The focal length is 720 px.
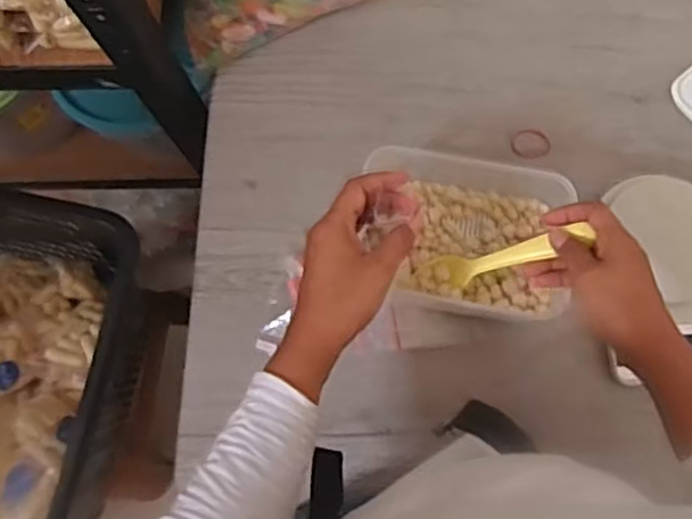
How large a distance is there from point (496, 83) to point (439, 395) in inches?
12.13

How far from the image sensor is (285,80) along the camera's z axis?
73.5 centimetres

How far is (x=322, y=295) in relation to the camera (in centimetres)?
50.3

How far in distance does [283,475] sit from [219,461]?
40 millimetres

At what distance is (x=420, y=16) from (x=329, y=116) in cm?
14.5

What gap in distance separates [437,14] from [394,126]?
134mm

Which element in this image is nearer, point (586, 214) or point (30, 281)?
point (586, 214)

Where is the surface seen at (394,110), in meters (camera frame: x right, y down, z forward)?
(0.050, -0.153, 0.722)

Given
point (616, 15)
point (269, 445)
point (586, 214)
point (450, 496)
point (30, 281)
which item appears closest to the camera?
point (450, 496)

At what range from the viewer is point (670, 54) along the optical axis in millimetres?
714

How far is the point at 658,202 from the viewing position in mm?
665

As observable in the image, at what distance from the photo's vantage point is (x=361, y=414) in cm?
67.7

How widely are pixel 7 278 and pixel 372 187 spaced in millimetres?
535

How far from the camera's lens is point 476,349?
0.682 m

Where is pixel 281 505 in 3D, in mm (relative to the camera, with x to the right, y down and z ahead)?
(-38, 145, 469)

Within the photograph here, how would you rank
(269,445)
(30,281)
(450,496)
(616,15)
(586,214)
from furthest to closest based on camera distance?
(30,281), (616,15), (586,214), (269,445), (450,496)

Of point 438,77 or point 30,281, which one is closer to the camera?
point 438,77

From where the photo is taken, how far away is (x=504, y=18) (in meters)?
0.726

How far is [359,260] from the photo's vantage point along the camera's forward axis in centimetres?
50.5

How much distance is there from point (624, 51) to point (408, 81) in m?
0.224

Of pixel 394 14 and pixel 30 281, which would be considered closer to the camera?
pixel 394 14

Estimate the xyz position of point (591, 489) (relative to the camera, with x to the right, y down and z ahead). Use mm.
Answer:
(118, 108, 366)

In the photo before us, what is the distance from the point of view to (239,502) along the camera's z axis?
0.459 meters
